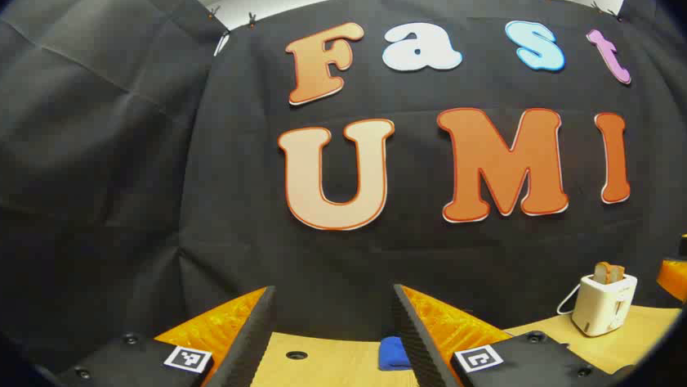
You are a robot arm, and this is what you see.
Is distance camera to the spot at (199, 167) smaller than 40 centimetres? Nope
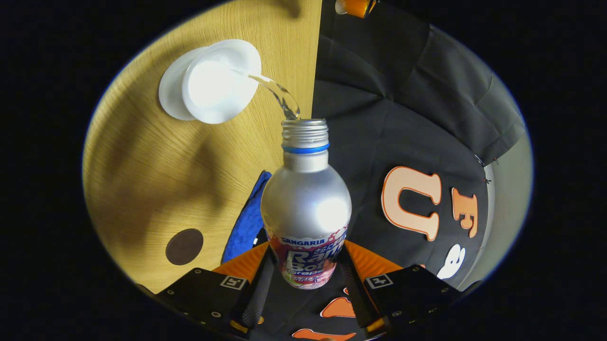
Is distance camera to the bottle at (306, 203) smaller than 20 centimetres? Yep
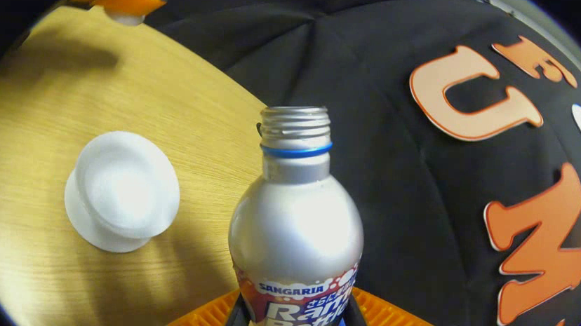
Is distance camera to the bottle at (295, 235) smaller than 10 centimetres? Yep
